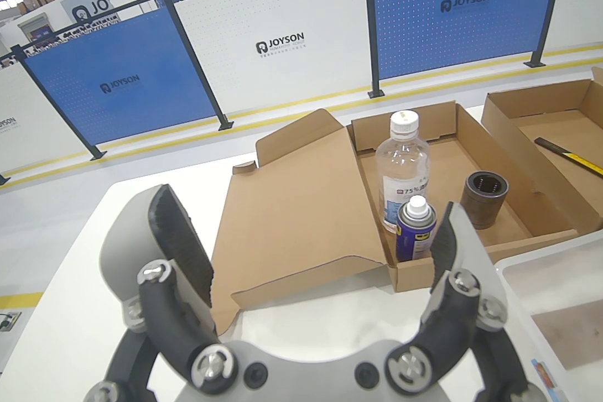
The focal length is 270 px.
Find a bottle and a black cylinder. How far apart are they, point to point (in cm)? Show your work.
Bottle: at (403, 155), depth ≈ 30.8 cm
Black cylinder: at (484, 192), depth ≈ 36.0 cm
Gap in the image plane ≈ 13.9 cm
Depth gap = 36.0 - 30.8 = 5.2 cm
Total distance = √(gap in the image plane² + depth gap²) = √(13.9² + 5.2²) = 14.8 cm
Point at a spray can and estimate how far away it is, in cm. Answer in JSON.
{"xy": [416, 216], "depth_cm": 29.3}
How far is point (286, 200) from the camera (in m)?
0.45
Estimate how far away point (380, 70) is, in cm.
233.1
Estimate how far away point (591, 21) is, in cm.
202.3
